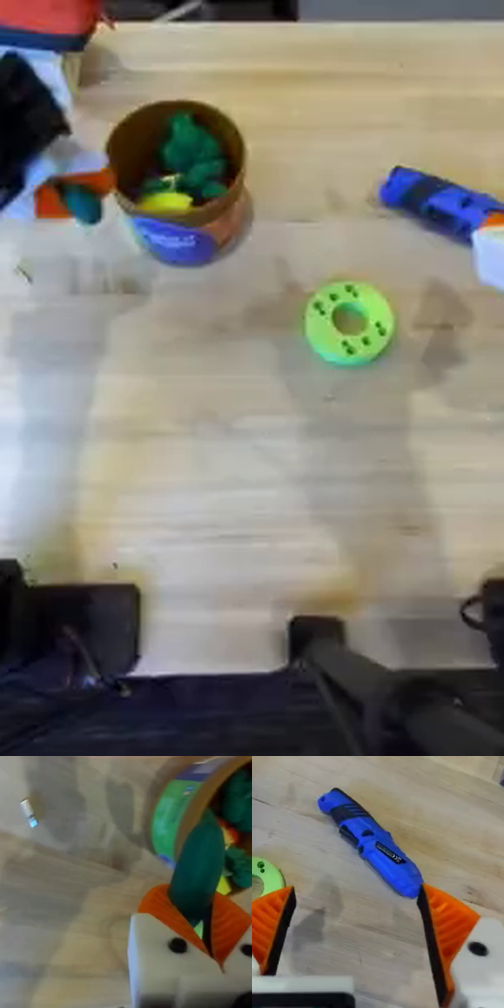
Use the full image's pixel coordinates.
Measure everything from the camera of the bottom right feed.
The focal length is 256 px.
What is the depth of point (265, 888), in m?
0.354
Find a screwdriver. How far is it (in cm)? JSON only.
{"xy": [369, 844], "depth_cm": 36.7}
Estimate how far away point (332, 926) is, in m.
0.375
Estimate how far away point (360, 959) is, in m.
0.370
